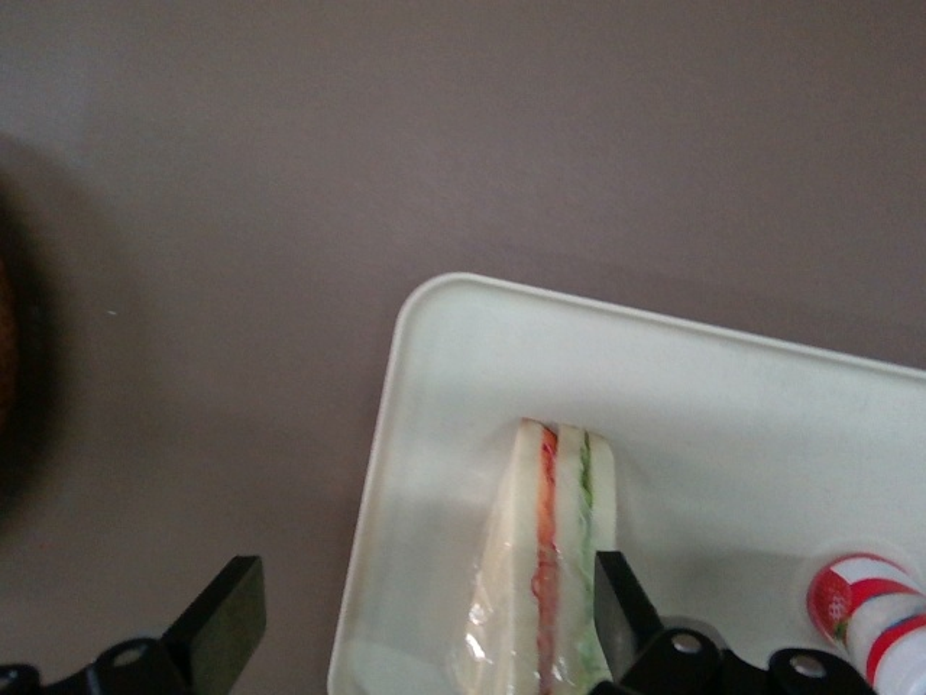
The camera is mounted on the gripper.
1. How far does the TCP still need to travel forward to reach the level of the sandwich at <551, 578>?
Options: 2.8 cm | 6.2 cm
6.2 cm
2. Across and up/down, how far is the sandwich at <551, 578> from where the TCP is pointing?
Options: 4.8 cm to the right, then 5.1 cm down | 4.8 cm to the right, then 5.1 cm up | 4.8 cm to the left, then 5.1 cm down | 4.8 cm to the left, then 5.1 cm up
4.8 cm to the right, then 5.1 cm down
